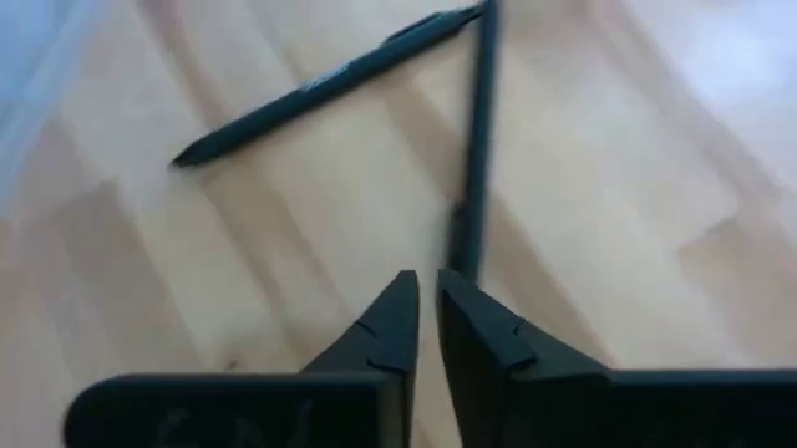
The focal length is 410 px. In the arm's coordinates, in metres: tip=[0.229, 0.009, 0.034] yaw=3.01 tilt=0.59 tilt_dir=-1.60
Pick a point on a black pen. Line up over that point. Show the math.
Black pen: at (441, 25)
Where the gripper would land: (431, 299)
Offset right in the picture ~ 0.006 m
Offset up in the picture ~ 0.119 m
Picture right, in the arm's axes = (cos(yaw), sin(yaw)) = (cos(3.01), sin(3.01)) = (-0.991, 0.131)
Picture up, in the arm's axes = (-sin(yaw), cos(yaw)) = (-0.131, -0.991)
Move = offset right * picture right + offset up * picture up = 0.006 * (-0.991, 0.131) + 0.119 * (-0.131, -0.991) = (-0.022, -0.117) m
Target = tip + move = (0.229, 0.009) + (-0.022, -0.117) = (0.207, -0.108) m
Distance to move = sqrt((-0.022)**2 + (-0.117)**2) = 0.119 m
Already lined up (within 0.02 m)? 0.119 >= 0.02, so no
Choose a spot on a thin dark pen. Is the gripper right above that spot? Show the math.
Thin dark pen: at (466, 242)
Where the gripper would land: (431, 299)
Offset right in the picture ~ 0.013 m
Offset up in the picture ~ 0.022 m
Picture right, in the arm's axes = (cos(yaw), sin(yaw)) = (cos(3.01), sin(3.01)) = (-0.991, 0.131)
Picture up, in the arm's axes = (-sin(yaw), cos(yaw)) = (-0.131, -0.991)
Move = offset right * picture right + offset up * picture up = 0.013 * (-0.991, 0.131) + 0.022 * (-0.131, -0.991) = (-0.016, -0.020) m
Target = tip + move = (0.229, 0.009) + (-0.016, -0.020) = (0.213, -0.011) m
Distance to move = sqrt((-0.016)**2 + (-0.020)**2) = 0.026 m
Lined up (within 0.02 m)? 0.026 >= 0.02, so no
